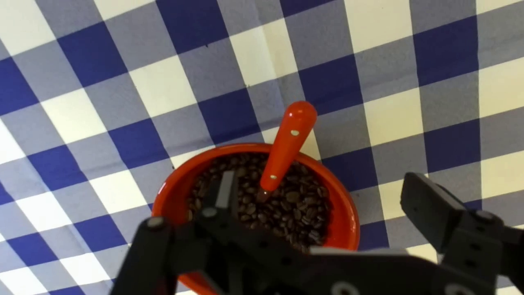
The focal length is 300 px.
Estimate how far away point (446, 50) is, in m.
0.231
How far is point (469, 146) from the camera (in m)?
0.261
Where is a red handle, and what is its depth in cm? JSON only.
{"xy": [288, 146], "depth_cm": 18.0}
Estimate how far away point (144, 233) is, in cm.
10.2
